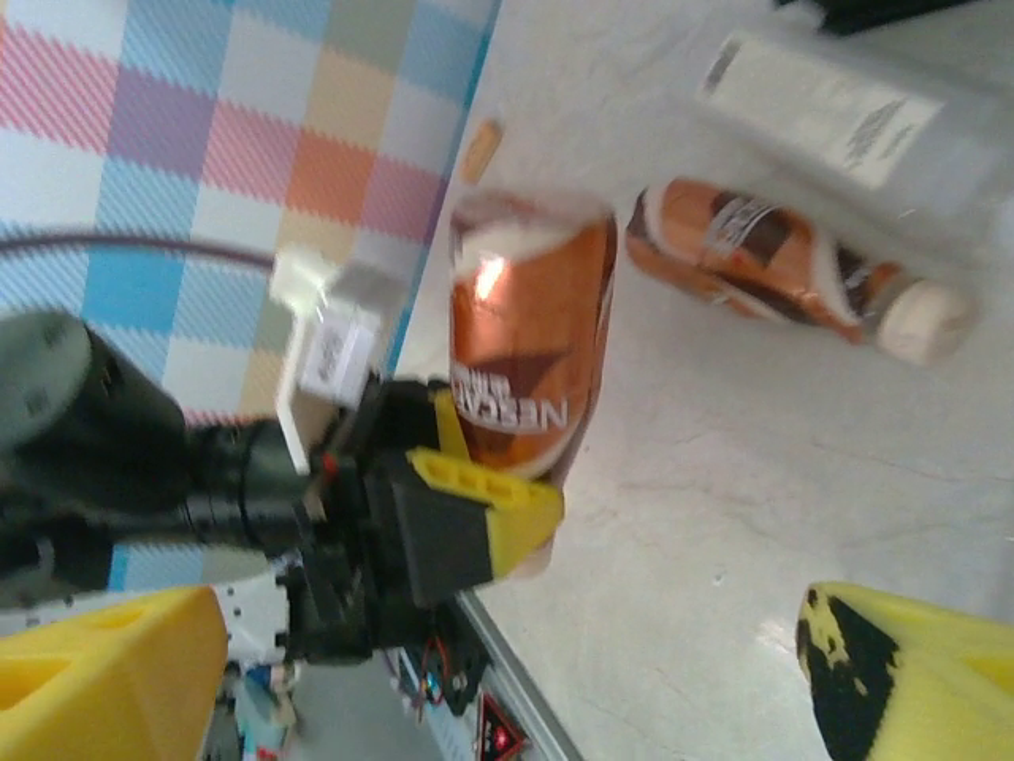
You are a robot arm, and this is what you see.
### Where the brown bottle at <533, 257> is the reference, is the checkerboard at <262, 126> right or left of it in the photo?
left

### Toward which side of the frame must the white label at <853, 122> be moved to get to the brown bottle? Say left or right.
left

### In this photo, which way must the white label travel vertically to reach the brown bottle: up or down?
down

